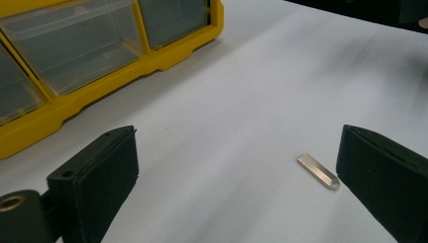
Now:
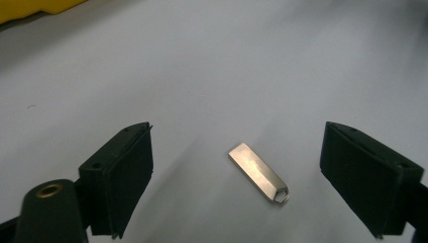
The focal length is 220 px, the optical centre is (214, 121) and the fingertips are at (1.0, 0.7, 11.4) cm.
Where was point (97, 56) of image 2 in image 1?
[198, 97]
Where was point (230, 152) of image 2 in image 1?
[299, 158]
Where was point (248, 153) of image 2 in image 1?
[311, 159]
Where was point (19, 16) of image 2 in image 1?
[146, 73]
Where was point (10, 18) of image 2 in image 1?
[141, 75]
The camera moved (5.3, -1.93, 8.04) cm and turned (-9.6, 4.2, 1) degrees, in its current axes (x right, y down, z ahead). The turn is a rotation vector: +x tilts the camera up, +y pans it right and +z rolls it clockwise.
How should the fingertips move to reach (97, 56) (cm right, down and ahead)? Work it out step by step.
In image 1: (198, 97)
Lens distortion: small
Corrected for the turn = (198, 97) rotated by (9.6, -4.2, -1) degrees = (180, 59)
Parallax in x = 180 − 97 = 83 px
Pixels from centre = 180 − 214 = -34 px
Depth = (focal length × move right − pixels from centre × move ahead) ÷ parallax = (220 × 5.3 − (-34) × 8.04) ÷ 83 = (1166 − (-273.36)) ÷ 83 = 1439.36 ÷ 83 = 17.3 cm
Right of the camera = (x − centre x) × depth ÷ focal length = (97 − 214) × 17.3 ÷ 220 = -9.2 cm
Down from the camera = (y − centre y) × depth ÷ focal length = (56 − 121) × 17.3 ÷ 220 = -5.1 cm
From the fingertips = (right, down, depth) − fingertips = (-9.2, -5.1, 17.3) − (1.0, 0.7, 11.4) = (-10.2, -5.8, 5.9) cm
Would closing now pinch that exact spot? no
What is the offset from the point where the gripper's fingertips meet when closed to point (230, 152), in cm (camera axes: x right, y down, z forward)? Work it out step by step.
In image 1: (299, 158)
Lens distortion: small
Corrected for the turn = (299, 158) rotated by (9.6, -4.2, -1) degrees = (280, 119)
Parallax in x = 280 − 230 = 50 px
Pixels from centre = 280 − 214 = 66 px
Depth = (focal length × move right − pixels from centre × move ahead) ÷ parallax = (220 × 5.3 − 66 × 8.04) ÷ 50 = (1166 − 530.64) ÷ 50 = 635.36 ÷ 50 = 12.7 cm
Right of the camera = (x − centre x) × depth ÷ focal length = (230 − 214) × 12.7 ÷ 220 = 0.9 cm
Down from the camera = (y − centre y) × depth ÷ focal length = (152 − 121) × 12.7 ÷ 220 = 1.8 cm
From the fingertips = (right, down, depth) − fingertips = (0.9, 1.8, 12.7) − (1.0, 0.7, 11.4) = (-0.1, 1.1, 1.3) cm
Would closing now pinch that exact spot? maybe
